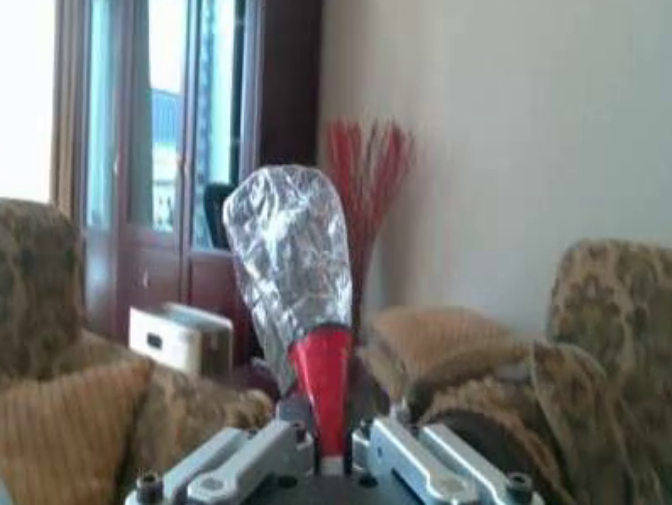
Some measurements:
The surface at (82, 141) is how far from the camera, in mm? Somewhere near 3107 mm.
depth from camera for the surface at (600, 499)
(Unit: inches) Roughly 48 in from the viewpoint.
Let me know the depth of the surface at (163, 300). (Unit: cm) I'd estimate 260 cm.
